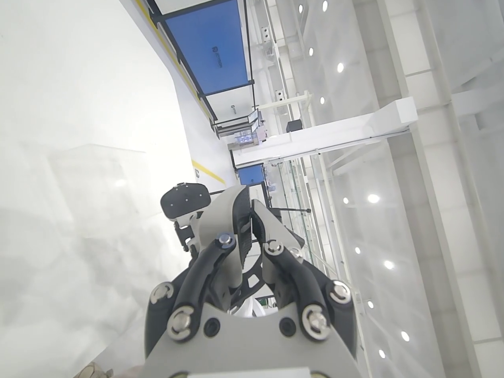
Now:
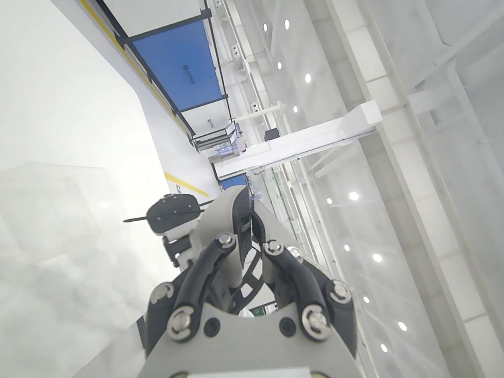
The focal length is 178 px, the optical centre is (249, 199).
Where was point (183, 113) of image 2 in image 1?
[207, 97]
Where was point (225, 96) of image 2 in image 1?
[251, 82]
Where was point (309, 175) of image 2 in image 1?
[328, 171]
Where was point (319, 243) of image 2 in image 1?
[329, 242]
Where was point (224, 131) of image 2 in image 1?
[246, 118]
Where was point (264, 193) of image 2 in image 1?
[279, 186]
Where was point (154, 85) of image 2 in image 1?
[182, 66]
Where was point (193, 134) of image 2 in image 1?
[215, 119]
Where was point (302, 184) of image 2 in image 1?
[319, 180]
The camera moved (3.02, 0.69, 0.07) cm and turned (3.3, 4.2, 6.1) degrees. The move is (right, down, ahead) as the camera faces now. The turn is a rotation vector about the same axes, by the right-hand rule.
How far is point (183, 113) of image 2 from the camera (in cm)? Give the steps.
Same point in image 1: (207, 97)
Lens distortion: small
Without the rotation = (207, 97) rotated by (-3.3, -4.2, -6.1) degrees = (184, 114)
Parallax in x = 184 - 183 = 1 px, too small to triangulate
Depth by eye ~ 294.5 cm
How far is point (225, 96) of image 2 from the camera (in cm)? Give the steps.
Same point in image 1: (251, 82)
Lens distortion: small
Without the rotation = (251, 82) rotated by (-3.3, -4.2, -6.1) degrees = (227, 97)
Parallax in x = 227 - 225 = 2 px, too small to triangulate
Depth by eye ~ 289.2 cm
